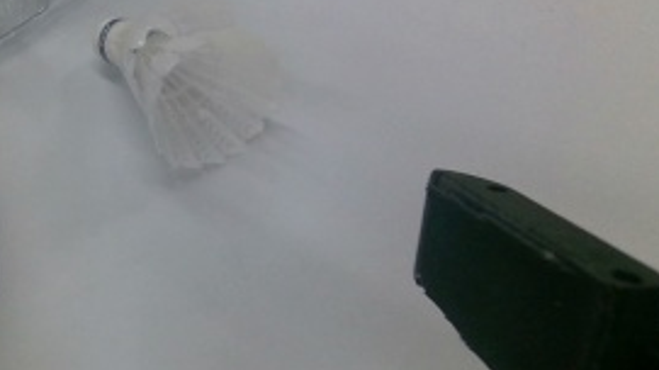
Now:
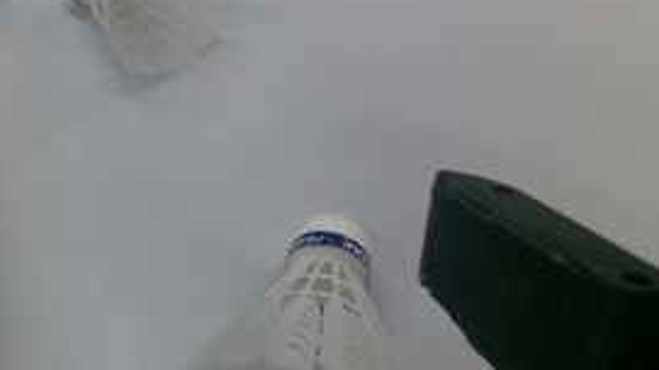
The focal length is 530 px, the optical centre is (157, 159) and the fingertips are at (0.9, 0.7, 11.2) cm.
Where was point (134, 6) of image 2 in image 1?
[175, 78]
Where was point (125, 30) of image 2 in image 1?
[165, 108]
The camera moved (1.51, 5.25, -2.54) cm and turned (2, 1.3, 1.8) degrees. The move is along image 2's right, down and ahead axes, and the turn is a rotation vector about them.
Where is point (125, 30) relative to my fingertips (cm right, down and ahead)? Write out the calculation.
In image 1: (165, 108)
Lens distortion: small
Without the rotation = (165, 108) rotated by (-2, -1.3, -1.8) degrees = (152, 127)
Parallax in y = 127 − 30 = 97 px
Pixels from centre = 127 − 159 = -32 px
Depth = (focal length × move down − pixels from centre × move ahead) / parallax = (530 × 5.25 − (-32) × (-2.54)) / 97 = (2782.5 − 81.28) / 97 = 2701.22 / 97 = 27.8 cm
Right of the camera = (x − centre x) × depth / focal length = (125 − 157) × 27.8 / 530 = -1.7 cm
Down from the camera = (y − centre y) × depth / focal length = (30 − 159) × 27.8 / 530 = -6.8 cm
Offset = (right, down, depth) − fingertips = (-1.7, -6.8, 27.8) − (0.9, 0.7, 11.2) = (-2.6, -7.5, 16.6) cm
Between the fingers? no
